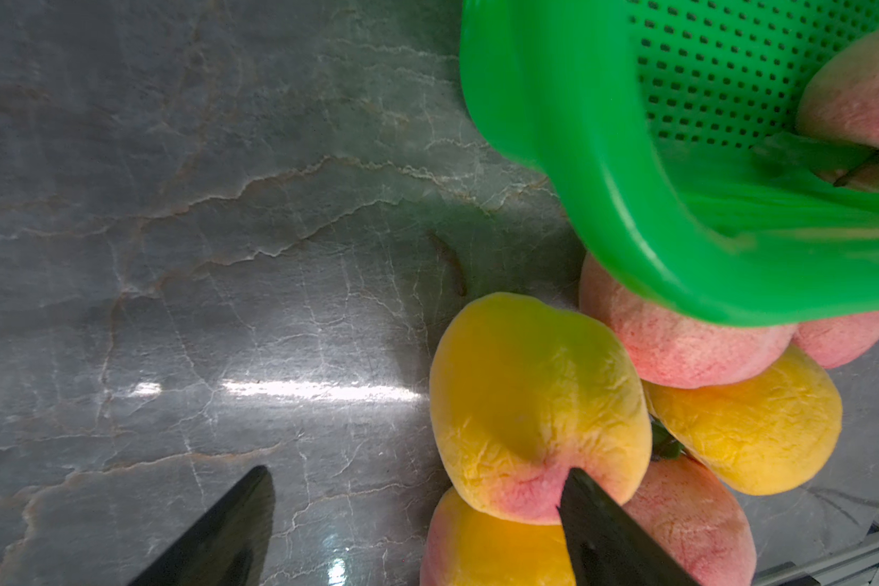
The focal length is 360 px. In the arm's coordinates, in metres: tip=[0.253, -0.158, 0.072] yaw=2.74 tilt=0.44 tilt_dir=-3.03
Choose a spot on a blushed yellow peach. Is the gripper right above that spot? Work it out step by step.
Blushed yellow peach: pixel (534, 407)
Where the gripper would land: (354, 375)
Gap right in the picture ~ 0.039 m
Gap up in the picture ~ 0.012 m, after correcting for the viewing angle (in raw pixels, the point is below the landing spot)
Picture right, in the arm's axes = (cos(yaw), sin(yaw)) = (cos(2.74), sin(2.74)) = (-0.920, 0.391)
Picture up, in the arm's axes = (-sin(yaw), cos(yaw)) = (-0.391, -0.920)
Move = gap right * picture right + gap up * picture up = 0.039 * (-0.920, 0.391) + 0.012 * (-0.391, -0.920) = (-0.041, 0.004) m
New position = tip + move = (0.253, -0.158) + (-0.041, 0.004) = (0.212, -0.154) m
Distance to move = sqrt((-0.041)**2 + 0.004**2) = 0.041 m
Lined up (within 0.02 m)? 0.041 >= 0.02, so no
